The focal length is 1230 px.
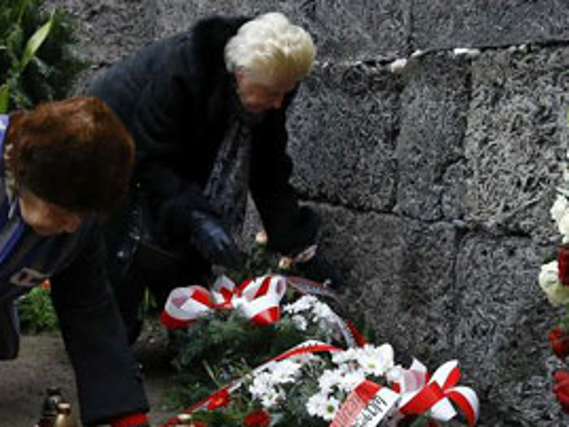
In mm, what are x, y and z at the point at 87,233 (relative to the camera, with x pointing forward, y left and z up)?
(2918, 468, -48)

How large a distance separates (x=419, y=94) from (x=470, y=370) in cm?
99

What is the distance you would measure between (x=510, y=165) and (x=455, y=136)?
32 centimetres

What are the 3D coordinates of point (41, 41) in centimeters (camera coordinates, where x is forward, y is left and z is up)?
(433, 85, 60)

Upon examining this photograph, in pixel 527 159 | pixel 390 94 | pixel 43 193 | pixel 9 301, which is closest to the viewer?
pixel 43 193

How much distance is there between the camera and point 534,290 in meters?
3.80

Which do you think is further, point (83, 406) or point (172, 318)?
point (172, 318)

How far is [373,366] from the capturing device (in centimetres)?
342

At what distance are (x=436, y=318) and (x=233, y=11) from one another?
2144 millimetres

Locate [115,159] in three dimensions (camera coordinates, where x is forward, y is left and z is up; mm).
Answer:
(2583, 355, 113)

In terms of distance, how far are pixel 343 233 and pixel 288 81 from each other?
0.84m

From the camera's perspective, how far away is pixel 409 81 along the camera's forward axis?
175 inches

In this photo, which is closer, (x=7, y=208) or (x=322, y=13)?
(x=7, y=208)

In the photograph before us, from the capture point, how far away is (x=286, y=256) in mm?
4893

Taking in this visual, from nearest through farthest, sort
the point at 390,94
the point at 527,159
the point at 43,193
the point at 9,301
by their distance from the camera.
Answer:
the point at 43,193 < the point at 9,301 < the point at 527,159 < the point at 390,94

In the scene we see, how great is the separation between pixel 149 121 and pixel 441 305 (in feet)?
3.98

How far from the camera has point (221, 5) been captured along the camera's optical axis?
19.4 feet

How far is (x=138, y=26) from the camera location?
6611 millimetres

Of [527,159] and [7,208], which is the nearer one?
[7,208]

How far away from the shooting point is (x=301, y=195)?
206 inches

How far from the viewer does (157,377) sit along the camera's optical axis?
15.4 feet

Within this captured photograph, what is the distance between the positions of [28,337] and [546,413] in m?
2.44

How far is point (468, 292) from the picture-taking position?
4.13 meters
